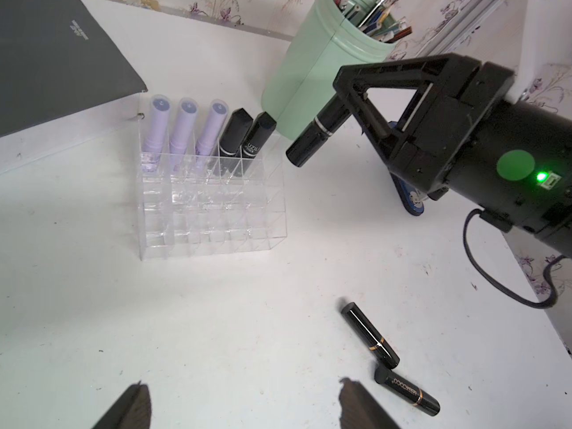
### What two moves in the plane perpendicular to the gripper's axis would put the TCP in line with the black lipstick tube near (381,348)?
15.2 centimetres right / 17.8 centimetres down

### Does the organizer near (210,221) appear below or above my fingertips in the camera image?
Above

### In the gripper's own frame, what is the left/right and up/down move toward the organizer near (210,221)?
4.1 centimetres left / 5.4 centimetres down

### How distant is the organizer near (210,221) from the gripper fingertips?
About 24.2 centimetres

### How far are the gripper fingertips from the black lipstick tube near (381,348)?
About 29.6 centimetres

